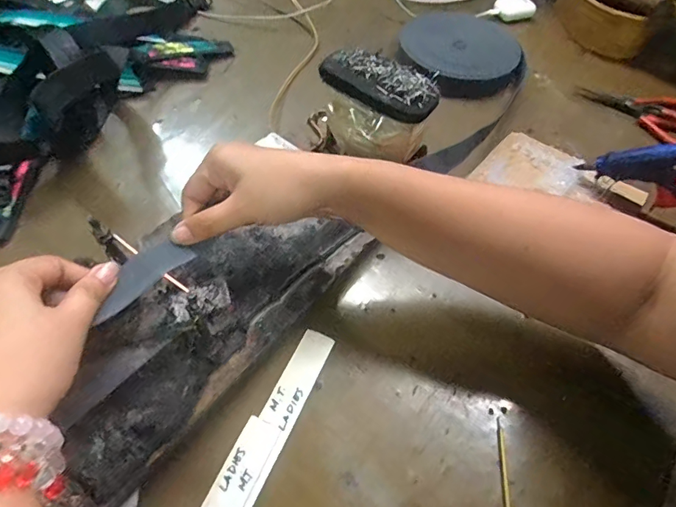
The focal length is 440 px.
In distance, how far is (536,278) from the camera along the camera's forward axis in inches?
11.07

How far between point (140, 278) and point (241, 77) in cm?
38.3

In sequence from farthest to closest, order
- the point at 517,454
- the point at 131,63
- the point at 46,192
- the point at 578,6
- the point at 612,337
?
the point at 578,6, the point at 131,63, the point at 46,192, the point at 517,454, the point at 612,337

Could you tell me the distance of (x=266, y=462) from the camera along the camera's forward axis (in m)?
0.30

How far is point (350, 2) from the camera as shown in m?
0.70

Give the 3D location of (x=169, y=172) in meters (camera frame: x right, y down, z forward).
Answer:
(-0.173, -0.083, 0.447)

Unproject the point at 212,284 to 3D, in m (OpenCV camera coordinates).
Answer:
(-0.085, 0.021, 0.296)

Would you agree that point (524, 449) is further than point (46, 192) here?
No

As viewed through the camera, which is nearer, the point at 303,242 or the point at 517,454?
the point at 517,454

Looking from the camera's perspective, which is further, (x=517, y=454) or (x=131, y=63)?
(x=131, y=63)

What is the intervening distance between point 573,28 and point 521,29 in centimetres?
7.6

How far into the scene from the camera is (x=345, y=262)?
0.37 metres

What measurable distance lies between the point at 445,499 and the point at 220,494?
15.1 centimetres

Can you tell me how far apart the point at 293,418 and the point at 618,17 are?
2.198 feet

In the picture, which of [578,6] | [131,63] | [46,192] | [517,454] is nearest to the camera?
[517,454]

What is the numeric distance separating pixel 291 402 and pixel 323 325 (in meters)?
0.06

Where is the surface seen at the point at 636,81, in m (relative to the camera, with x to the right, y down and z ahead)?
(0.446, -0.258, 0.651)

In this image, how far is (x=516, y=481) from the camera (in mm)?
301

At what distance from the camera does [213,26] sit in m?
0.62

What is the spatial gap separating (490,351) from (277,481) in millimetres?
195

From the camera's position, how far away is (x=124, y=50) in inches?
20.23

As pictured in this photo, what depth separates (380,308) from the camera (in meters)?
0.38

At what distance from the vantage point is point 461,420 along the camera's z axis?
325 mm
